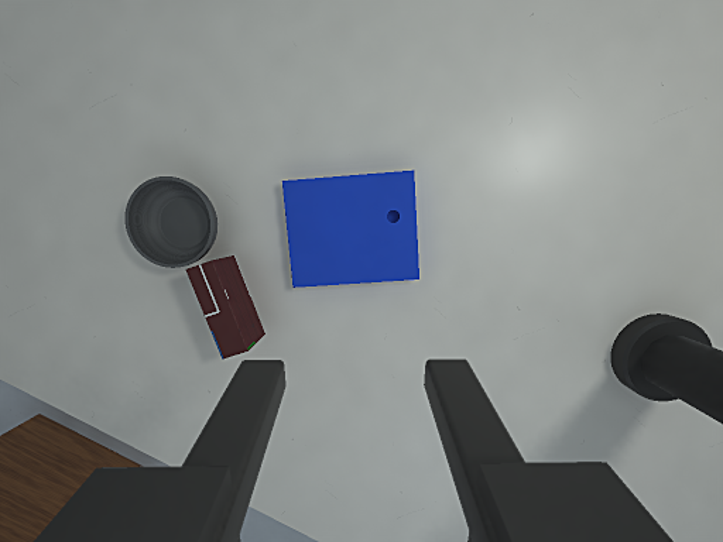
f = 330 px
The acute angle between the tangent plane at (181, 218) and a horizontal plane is 0°.
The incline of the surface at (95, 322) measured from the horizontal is 0°.
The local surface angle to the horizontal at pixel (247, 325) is 90°.
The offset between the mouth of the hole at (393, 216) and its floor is 0.4 inches.
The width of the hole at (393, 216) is 0.5 inches.
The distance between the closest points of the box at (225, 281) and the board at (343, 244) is 2.0 inches.
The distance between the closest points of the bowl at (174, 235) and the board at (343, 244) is 2.7 inches.
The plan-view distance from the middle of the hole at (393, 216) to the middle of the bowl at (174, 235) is 8.7 inches.
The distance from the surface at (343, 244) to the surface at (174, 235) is 7.2 inches.
